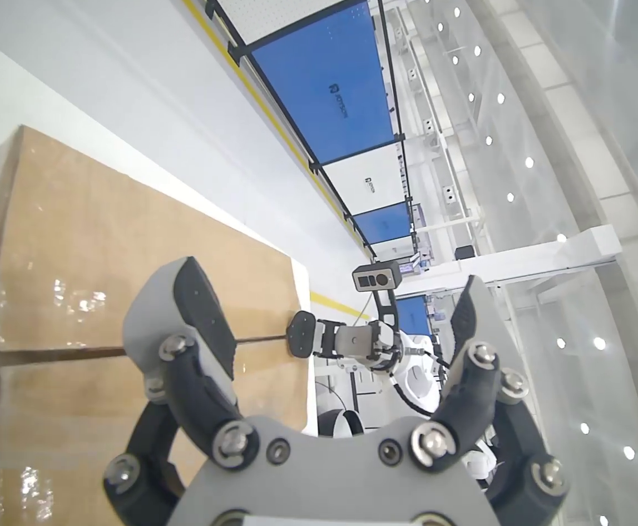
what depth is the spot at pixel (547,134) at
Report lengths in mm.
5775 mm
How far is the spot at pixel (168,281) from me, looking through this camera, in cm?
8.6 cm
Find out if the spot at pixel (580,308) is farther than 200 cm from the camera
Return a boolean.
true
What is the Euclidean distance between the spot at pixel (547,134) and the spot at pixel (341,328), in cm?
830.2 cm
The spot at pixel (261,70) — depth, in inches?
84.9 in
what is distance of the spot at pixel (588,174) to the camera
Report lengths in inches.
212.9 in
